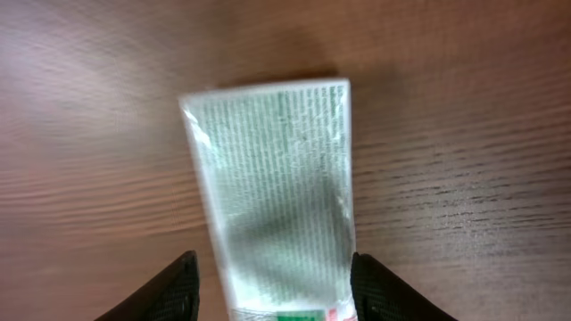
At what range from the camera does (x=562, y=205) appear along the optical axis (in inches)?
4.50

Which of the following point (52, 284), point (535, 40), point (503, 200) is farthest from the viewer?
point (52, 284)

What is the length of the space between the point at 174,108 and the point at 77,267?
109mm

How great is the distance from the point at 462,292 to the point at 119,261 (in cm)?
16.9

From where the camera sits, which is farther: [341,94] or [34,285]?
[34,285]

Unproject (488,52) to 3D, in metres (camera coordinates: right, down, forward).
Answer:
(0.070, -0.037, 0.097)

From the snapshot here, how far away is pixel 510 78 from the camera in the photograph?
0.099m

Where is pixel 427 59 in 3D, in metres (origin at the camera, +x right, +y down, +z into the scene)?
(0.050, -0.035, 0.100)

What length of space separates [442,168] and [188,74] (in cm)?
10.5

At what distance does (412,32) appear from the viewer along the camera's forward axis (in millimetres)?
98

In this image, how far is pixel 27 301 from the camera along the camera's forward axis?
166 millimetres

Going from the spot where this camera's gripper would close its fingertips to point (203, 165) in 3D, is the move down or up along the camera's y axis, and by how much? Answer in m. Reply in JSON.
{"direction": "up", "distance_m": 0.032}

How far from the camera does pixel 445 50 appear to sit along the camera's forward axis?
0.098 meters

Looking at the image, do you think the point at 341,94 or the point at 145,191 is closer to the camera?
the point at 341,94

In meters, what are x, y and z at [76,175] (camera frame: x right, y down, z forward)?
(-0.095, 0.007, 0.131)

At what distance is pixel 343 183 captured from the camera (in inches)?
4.61

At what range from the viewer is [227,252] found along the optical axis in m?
0.136

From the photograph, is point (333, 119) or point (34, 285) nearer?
point (333, 119)

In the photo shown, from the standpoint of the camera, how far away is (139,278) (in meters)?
0.151

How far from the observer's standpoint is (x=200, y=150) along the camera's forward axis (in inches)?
4.72

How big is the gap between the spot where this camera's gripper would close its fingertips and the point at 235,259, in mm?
49

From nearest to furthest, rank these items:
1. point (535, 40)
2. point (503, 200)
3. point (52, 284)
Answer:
point (535, 40) → point (503, 200) → point (52, 284)

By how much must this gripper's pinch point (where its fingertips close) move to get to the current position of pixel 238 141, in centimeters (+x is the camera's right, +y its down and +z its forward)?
(-1.7, -4.2, 2.0)

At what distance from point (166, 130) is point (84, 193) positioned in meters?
0.055

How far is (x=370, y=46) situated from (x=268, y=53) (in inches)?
1.42

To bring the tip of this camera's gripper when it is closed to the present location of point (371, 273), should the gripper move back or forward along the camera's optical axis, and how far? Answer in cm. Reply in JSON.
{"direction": "back", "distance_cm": 1.8}

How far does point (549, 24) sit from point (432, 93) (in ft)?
0.128
